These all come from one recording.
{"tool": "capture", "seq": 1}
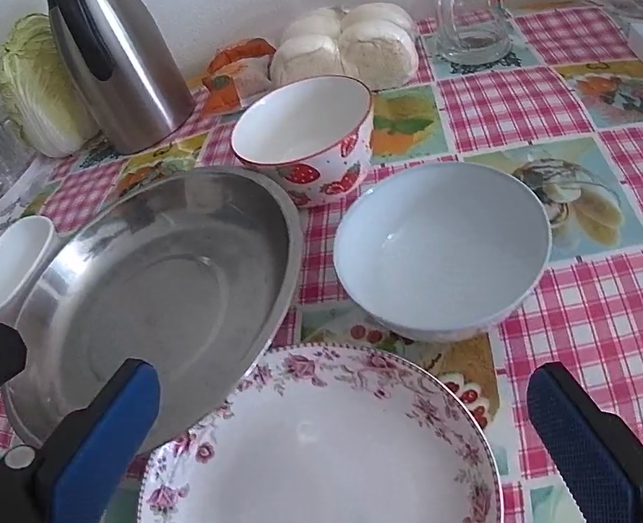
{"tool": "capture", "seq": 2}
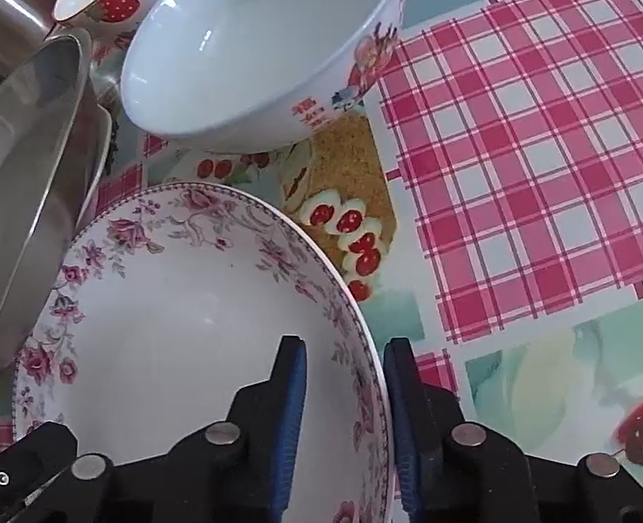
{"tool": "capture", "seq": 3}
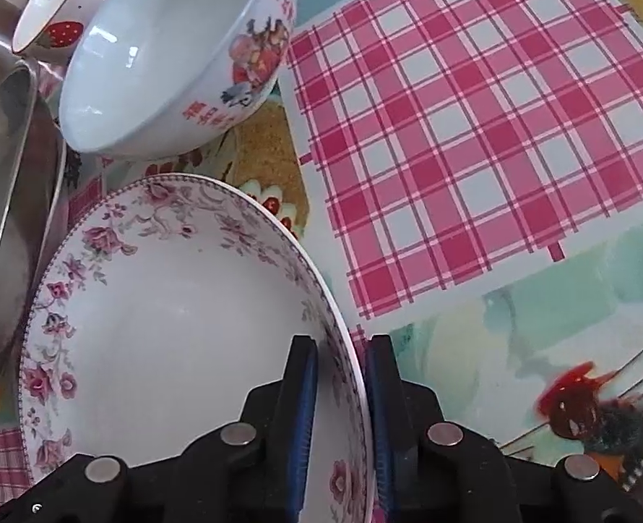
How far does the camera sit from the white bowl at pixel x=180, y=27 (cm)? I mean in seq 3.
17.4
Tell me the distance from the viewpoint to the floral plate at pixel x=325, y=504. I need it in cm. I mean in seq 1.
19.9
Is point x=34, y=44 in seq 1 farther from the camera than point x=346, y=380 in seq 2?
Yes
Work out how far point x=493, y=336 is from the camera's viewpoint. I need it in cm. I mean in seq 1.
23.6
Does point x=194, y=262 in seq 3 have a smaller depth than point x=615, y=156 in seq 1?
Yes
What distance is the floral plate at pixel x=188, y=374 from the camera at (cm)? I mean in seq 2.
16.0
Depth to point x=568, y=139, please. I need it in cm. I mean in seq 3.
11.2
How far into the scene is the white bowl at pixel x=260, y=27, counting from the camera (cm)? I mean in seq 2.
16.8
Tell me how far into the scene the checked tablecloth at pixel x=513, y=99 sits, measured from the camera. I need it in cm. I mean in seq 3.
12.3
